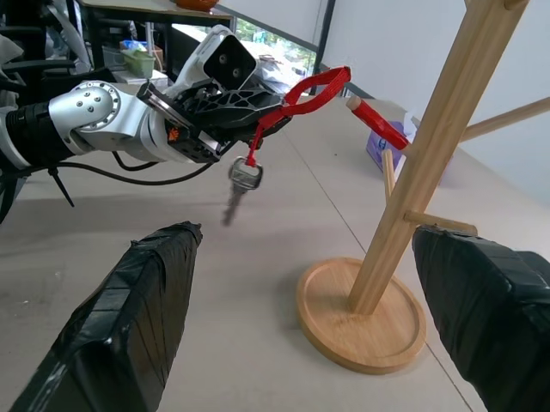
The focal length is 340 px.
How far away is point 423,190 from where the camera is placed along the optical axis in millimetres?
234

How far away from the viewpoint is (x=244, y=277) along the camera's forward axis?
0.344m

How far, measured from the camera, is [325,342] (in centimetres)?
28.4

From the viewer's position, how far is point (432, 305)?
9.1cm

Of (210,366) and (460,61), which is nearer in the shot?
(460,61)

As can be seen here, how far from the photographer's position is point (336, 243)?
0.404 meters

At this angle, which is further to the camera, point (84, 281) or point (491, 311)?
point (84, 281)

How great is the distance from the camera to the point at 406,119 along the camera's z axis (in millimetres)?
553

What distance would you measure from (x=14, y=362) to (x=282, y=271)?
23.5cm

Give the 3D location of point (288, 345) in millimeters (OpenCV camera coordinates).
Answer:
(16, 121, 291)

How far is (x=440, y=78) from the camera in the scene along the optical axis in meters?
0.208

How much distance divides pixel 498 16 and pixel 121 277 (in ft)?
0.737

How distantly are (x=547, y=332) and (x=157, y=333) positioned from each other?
0.234 feet

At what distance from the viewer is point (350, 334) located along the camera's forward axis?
0.972 ft

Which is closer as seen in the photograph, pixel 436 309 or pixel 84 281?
pixel 436 309

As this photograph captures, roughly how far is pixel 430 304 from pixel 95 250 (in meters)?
0.333

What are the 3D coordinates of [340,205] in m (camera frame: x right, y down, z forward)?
(0.097, 0.000, 0.465)
